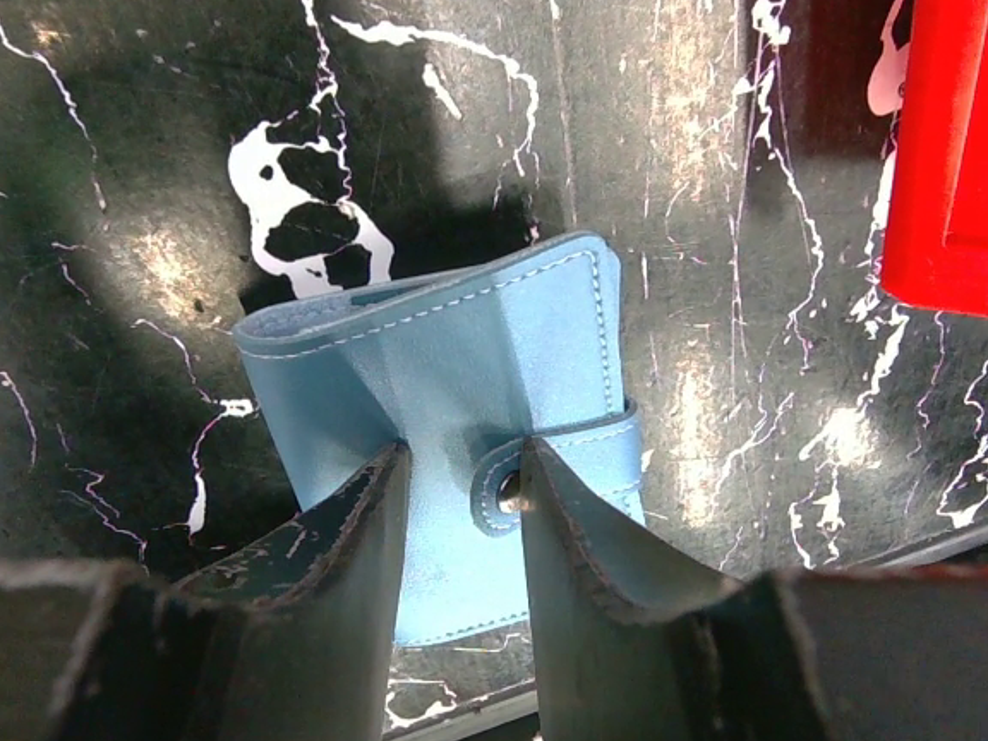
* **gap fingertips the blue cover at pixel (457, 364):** 1 in
